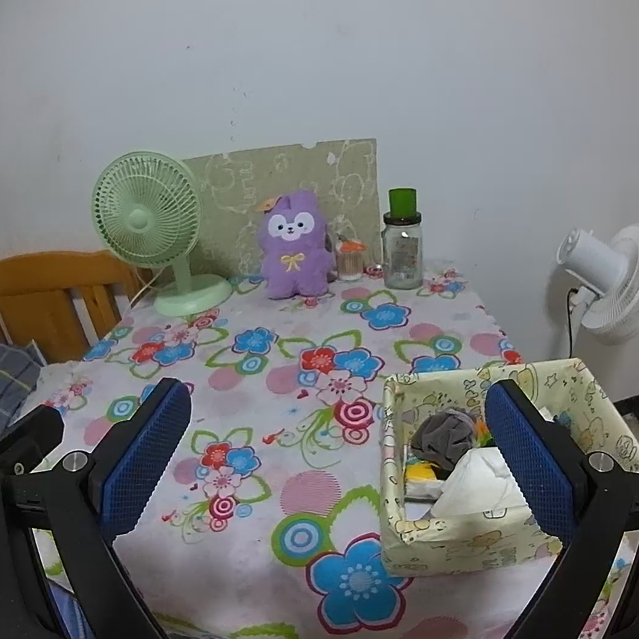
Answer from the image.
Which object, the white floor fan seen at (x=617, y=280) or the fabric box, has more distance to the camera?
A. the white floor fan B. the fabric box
A
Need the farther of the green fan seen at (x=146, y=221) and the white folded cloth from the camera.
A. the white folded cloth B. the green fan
B
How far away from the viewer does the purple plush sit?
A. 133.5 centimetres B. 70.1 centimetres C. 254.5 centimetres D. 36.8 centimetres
B
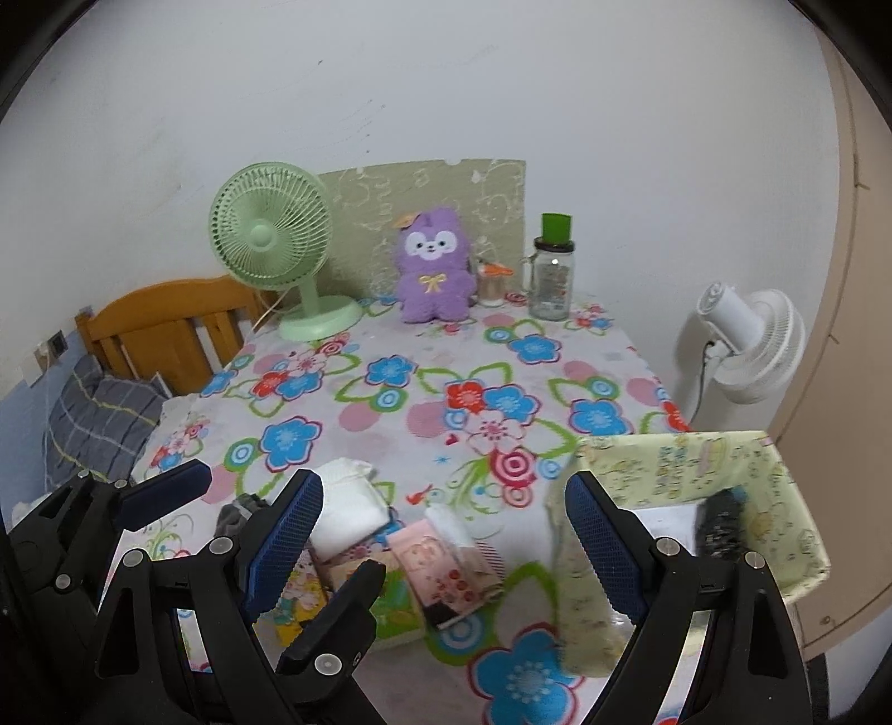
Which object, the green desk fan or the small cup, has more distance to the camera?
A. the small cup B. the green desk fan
A
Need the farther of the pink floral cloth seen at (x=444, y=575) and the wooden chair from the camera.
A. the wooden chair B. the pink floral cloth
A
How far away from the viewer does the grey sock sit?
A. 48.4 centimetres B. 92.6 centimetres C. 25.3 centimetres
C
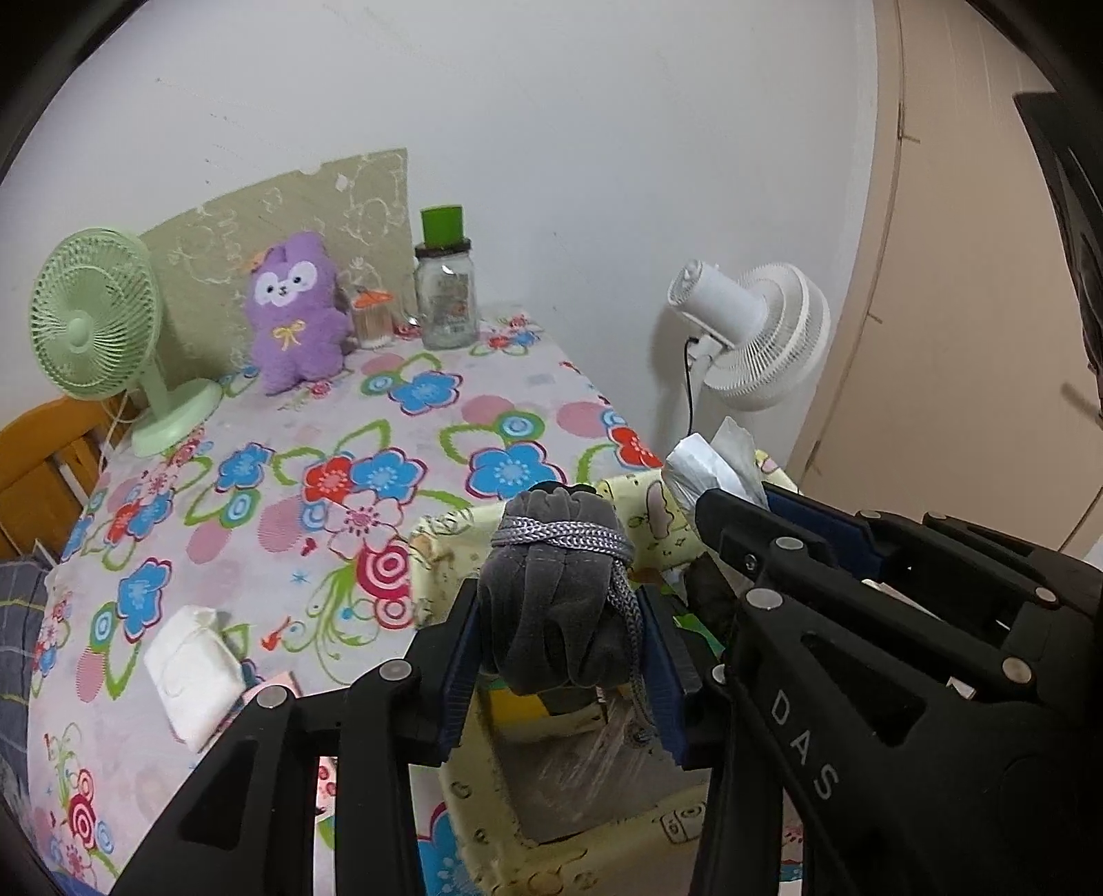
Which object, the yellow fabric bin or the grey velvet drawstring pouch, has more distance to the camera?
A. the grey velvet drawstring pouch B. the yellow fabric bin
B
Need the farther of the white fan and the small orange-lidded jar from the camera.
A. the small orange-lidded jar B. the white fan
B
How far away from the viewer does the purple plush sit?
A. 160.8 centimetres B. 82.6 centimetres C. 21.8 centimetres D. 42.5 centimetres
D
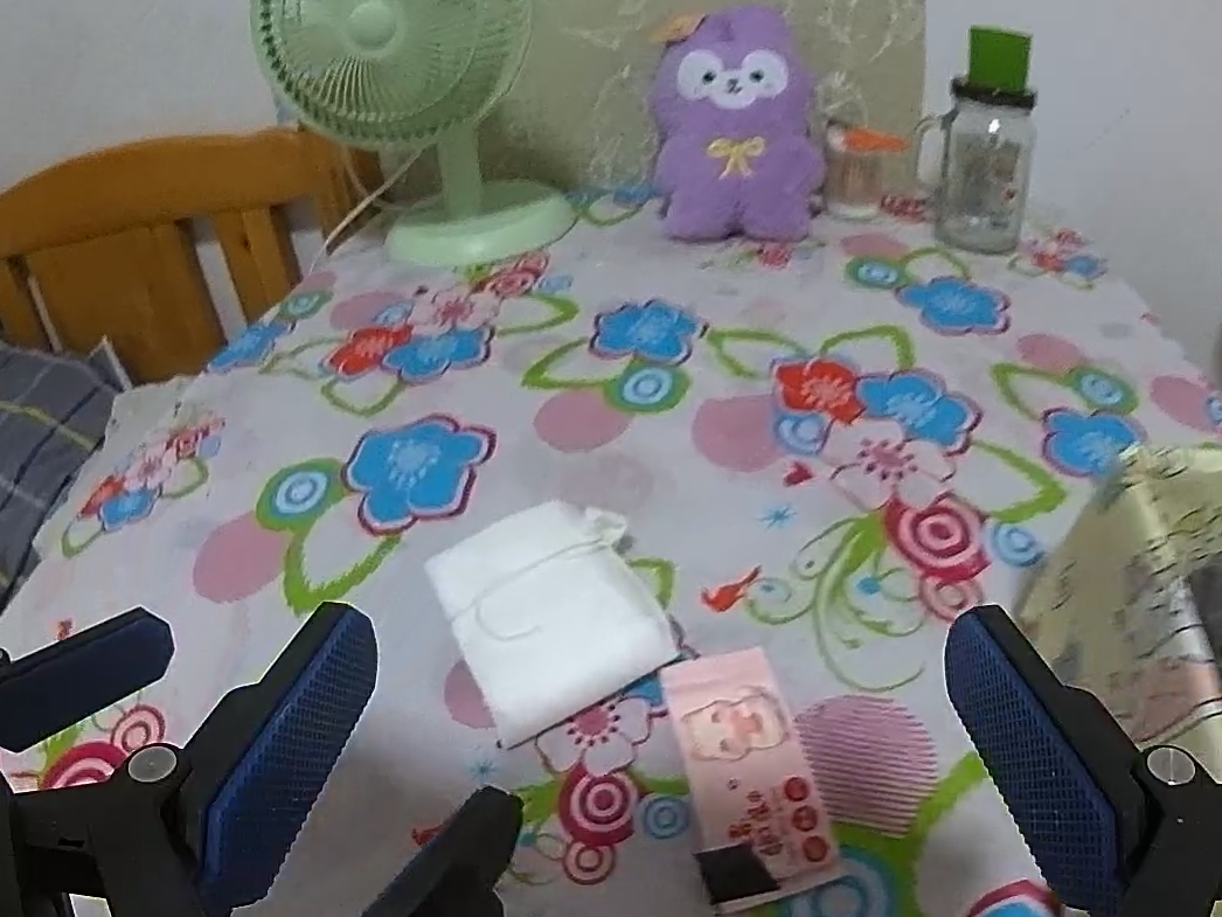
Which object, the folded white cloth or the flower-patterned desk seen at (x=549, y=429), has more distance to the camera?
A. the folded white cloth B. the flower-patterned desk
B
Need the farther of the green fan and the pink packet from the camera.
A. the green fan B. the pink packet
A
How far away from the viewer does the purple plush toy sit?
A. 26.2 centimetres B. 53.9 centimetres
B
